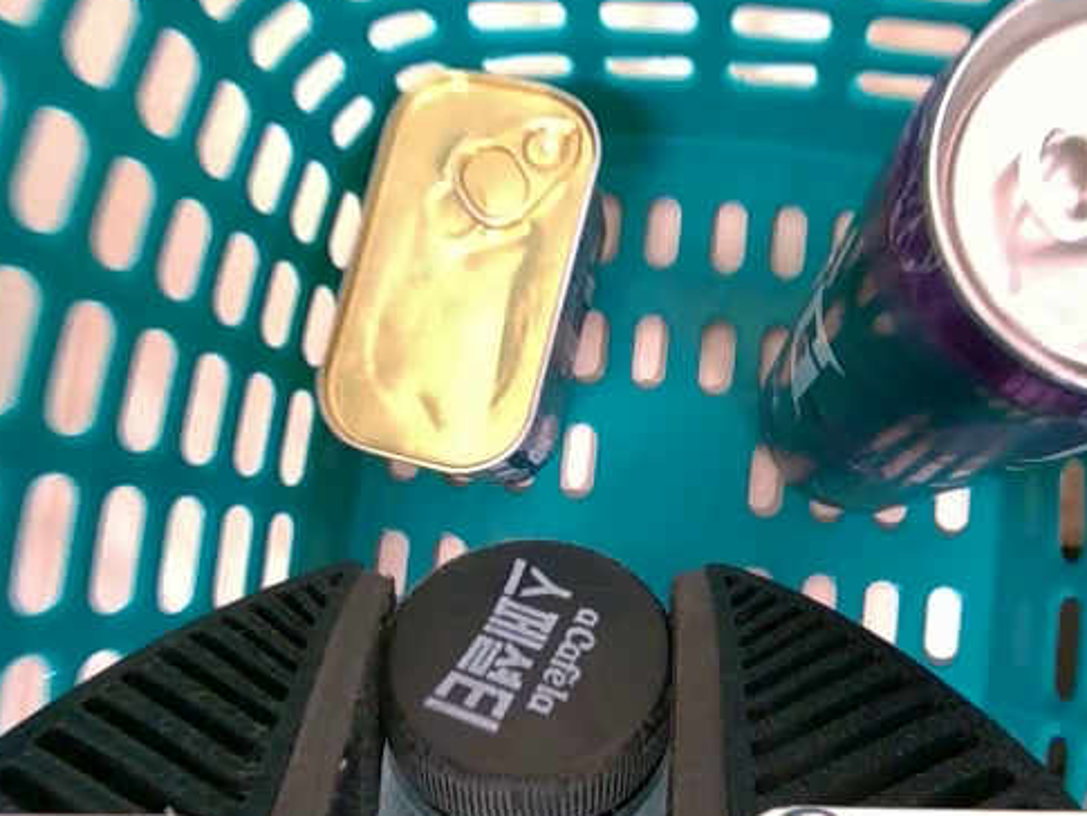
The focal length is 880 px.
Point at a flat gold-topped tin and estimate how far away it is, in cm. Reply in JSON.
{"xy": [462, 267], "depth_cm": 22.0}
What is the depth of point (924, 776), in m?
0.08
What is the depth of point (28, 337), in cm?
15.3
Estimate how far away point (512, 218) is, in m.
0.22
